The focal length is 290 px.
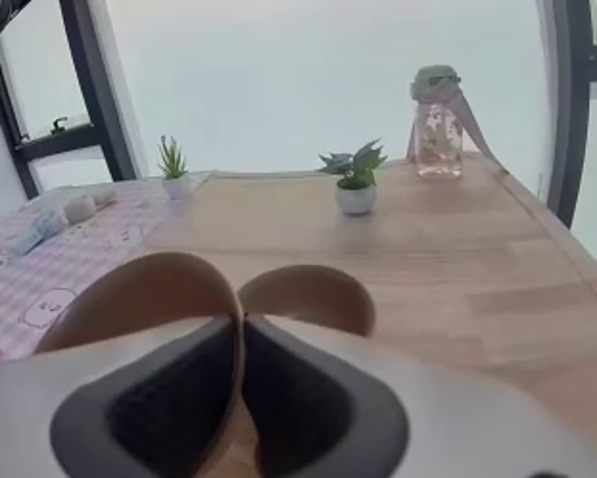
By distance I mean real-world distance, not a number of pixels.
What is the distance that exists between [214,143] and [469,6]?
0.969 meters

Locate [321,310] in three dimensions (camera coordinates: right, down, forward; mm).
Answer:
(21, 64, 267)

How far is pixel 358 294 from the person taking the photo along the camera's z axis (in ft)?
0.799

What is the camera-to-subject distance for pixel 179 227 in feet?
1.574

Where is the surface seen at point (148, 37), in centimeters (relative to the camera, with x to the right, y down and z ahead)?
(-55.0, -75.3, 82.0)

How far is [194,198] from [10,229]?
568 mm

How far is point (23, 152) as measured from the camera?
1218mm

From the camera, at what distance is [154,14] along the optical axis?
2.507 feet

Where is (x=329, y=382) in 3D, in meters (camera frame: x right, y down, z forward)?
(0.009, 0.038, 0.078)

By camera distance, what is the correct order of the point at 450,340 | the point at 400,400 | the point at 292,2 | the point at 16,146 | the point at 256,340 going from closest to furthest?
1. the point at 400,400
2. the point at 256,340
3. the point at 450,340
4. the point at 292,2
5. the point at 16,146

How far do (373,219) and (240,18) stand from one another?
80.1 cm

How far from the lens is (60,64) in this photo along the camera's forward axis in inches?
35.52

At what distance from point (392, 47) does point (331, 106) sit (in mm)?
263

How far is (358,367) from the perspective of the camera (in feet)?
0.268

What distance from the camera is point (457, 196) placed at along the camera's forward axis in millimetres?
432

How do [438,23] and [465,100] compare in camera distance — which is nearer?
[465,100]

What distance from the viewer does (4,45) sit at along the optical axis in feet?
2.823

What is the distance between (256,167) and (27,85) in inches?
55.82

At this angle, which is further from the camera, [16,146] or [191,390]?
[16,146]

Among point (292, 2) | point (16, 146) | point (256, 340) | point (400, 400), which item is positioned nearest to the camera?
point (400, 400)

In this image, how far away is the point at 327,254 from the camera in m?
0.369

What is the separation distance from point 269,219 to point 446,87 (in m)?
0.345

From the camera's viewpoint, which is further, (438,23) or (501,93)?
(501,93)
